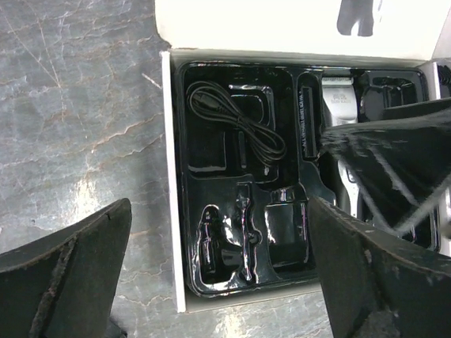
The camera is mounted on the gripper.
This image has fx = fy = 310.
range to the box at [284, 19] from gripper tips ... 18.2 cm
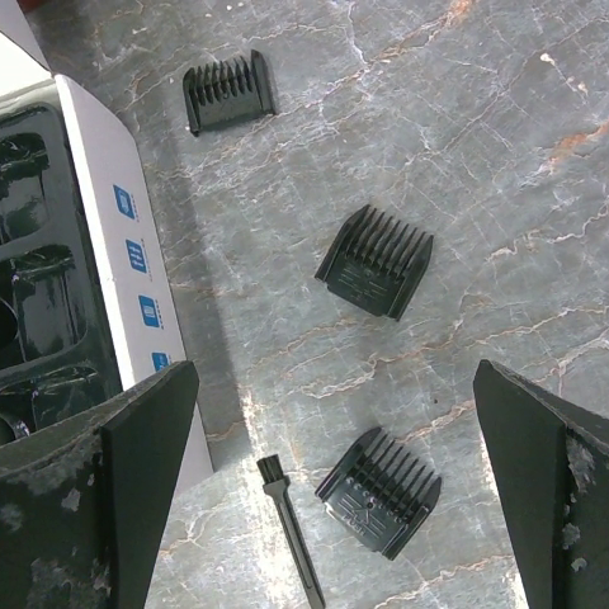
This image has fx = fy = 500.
range to the box at [4, 76] from gripper tips ... 22.2 cm
